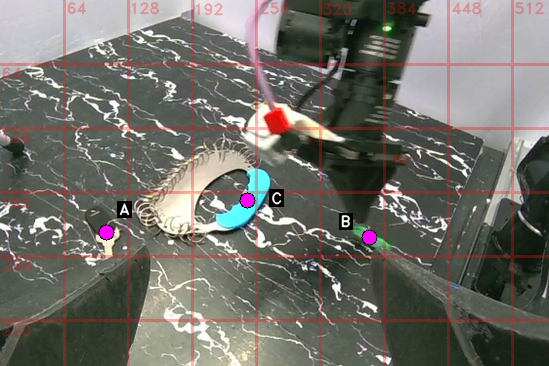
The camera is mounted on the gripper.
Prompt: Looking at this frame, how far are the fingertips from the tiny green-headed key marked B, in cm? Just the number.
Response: 34.4

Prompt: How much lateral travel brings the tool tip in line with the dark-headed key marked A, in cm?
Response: 17.3 left

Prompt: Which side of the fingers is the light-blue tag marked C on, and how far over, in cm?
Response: 2.0 left

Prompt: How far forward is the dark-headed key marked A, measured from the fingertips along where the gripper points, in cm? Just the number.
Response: 17.0

